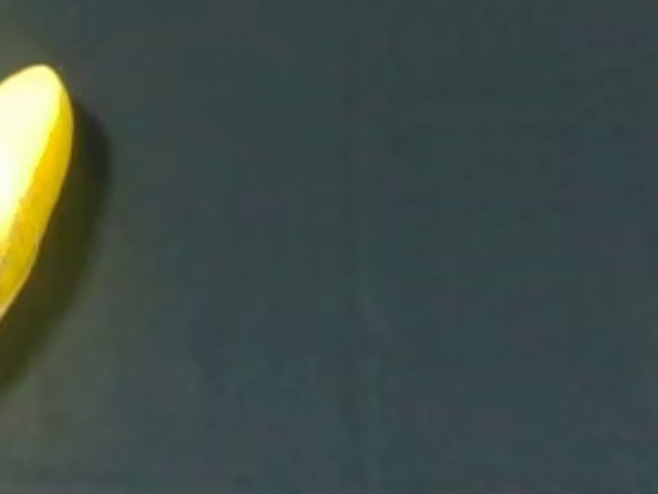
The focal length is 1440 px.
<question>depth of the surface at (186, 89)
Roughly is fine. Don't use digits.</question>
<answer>fifty-six centimetres</answer>
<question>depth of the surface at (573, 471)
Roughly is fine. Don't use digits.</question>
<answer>forty-three centimetres</answer>
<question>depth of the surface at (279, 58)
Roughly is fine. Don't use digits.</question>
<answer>fifty-seven centimetres</answer>
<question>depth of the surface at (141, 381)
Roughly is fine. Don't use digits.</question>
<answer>forty-seven centimetres</answer>
